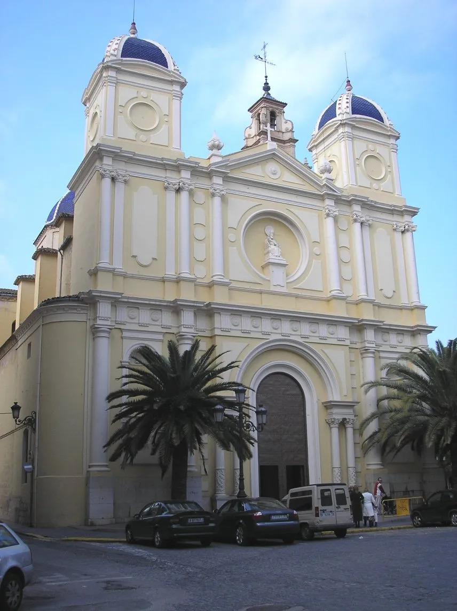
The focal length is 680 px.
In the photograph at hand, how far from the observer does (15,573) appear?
9.53 meters

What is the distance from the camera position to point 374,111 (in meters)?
37.1

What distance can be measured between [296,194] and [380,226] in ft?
17.1

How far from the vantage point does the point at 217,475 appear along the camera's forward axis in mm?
26188

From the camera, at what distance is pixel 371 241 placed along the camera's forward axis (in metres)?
34.2

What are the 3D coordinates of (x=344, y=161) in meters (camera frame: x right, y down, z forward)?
(5.95, -7.44, 35.25)

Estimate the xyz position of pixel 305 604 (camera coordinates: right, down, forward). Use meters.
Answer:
(1.01, 3.93, 9.00)

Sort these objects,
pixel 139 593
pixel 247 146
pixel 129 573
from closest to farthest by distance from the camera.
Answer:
pixel 139 593, pixel 129 573, pixel 247 146

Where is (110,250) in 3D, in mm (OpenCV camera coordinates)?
(-4670, -2192, 27156)

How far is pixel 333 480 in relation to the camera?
1131 inches

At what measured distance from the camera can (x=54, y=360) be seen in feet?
83.3

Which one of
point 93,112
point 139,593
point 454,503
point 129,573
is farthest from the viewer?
point 93,112

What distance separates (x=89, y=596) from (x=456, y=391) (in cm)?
2004

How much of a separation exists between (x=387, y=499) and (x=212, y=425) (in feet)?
33.4

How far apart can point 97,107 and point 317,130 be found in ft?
41.9

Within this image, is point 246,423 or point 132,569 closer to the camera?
point 132,569

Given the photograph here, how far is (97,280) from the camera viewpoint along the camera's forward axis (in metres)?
26.2

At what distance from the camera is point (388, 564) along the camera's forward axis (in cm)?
1208

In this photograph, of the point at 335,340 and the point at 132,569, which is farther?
the point at 335,340

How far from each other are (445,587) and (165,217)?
70.2ft

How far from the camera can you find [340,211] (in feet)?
110

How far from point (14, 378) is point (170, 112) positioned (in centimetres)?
1422

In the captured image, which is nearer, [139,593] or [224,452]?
[139,593]
